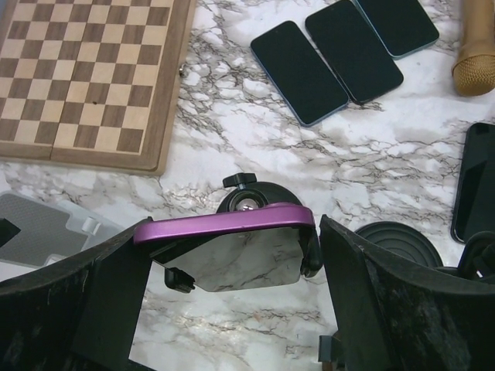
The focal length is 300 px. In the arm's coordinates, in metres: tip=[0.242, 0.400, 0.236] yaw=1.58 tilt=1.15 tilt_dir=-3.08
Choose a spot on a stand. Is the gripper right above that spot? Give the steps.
Stand: at (247, 202)
Where the gripper would land: (237, 227)
Gap right in the image: about 0.000 m
Gap up in the image: about 0.021 m
Image right, in the arm's axes = (cos(yaw), sin(yaw)) = (cos(1.58), sin(1.58)) = (-0.009, 1.000)
Image up, in the arm's axes = (-sin(yaw), cos(yaw)) = (-1.000, -0.009)
Move = gap right * image right + gap up * image up = 0.000 * (-0.009, 1.000) + 0.021 * (-1.000, -0.009) = (-0.021, 0.000) m
Goal = tip + move = (0.242, 0.400) + (-0.021, 0.000) = (0.221, 0.400) m
Distance to move = sqrt((-0.021)^2 + 0.000^2) = 0.021 m
Lined up (within 0.02 m)? 0.021 >= 0.02, so no
